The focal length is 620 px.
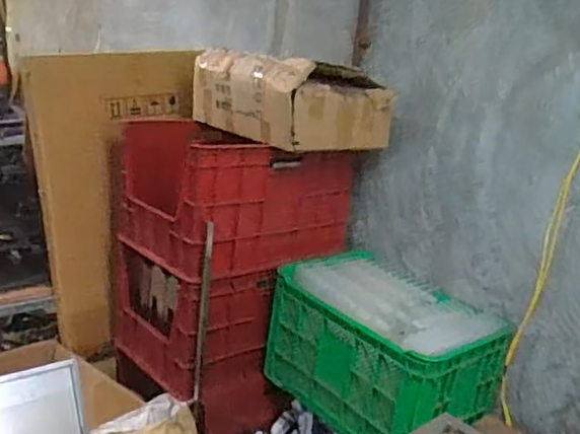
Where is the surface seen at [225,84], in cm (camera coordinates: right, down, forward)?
(-16.8, -34.6, 161.9)

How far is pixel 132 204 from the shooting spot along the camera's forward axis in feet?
5.373

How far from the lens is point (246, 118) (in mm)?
1543

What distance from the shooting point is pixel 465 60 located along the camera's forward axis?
149.0 centimetres

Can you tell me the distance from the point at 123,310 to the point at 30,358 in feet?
1.079

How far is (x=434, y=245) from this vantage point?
5.253ft

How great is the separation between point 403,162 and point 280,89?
0.444m

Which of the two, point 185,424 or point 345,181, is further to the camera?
point 345,181

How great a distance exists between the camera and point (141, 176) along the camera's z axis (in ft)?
5.346

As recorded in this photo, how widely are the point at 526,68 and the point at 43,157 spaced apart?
4.048 ft

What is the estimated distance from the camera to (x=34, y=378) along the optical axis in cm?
140.0

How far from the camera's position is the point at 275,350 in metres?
1.617

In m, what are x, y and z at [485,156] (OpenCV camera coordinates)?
(0.467, -0.144, 1.480)

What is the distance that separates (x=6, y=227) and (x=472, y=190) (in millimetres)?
1307

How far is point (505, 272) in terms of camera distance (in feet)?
4.817

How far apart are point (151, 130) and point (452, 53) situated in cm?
79.0

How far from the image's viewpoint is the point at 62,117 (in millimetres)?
1669

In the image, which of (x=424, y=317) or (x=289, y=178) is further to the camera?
(x=289, y=178)

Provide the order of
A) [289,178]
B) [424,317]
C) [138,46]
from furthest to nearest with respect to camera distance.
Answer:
[138,46]
[289,178]
[424,317]

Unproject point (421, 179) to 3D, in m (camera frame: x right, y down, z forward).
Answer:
(0.348, -0.098, 1.639)

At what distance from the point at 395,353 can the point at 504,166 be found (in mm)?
506

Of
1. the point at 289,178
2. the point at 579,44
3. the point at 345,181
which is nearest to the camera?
the point at 579,44

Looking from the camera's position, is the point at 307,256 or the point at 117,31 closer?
the point at 307,256
